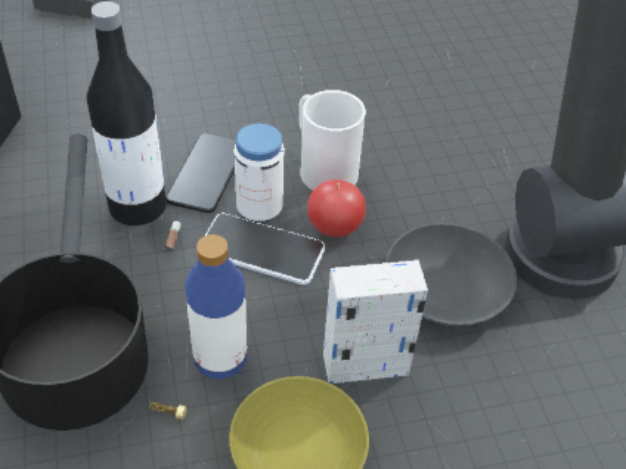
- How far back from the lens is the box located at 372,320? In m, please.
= 0.862
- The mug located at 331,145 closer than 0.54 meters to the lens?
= No
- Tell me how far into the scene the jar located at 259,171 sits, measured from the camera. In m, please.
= 1.027
